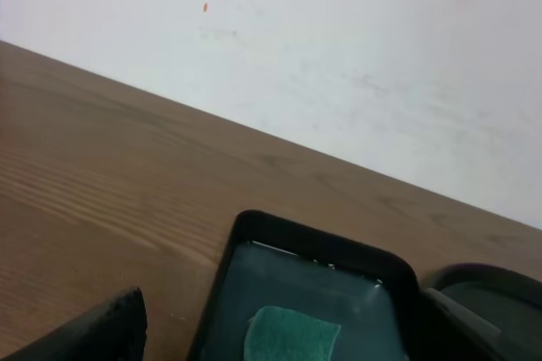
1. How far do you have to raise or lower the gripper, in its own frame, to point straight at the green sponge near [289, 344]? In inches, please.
Down 5.3 in.
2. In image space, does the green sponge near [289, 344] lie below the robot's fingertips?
Yes.
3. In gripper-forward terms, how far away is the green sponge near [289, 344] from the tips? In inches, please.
3.8 in.
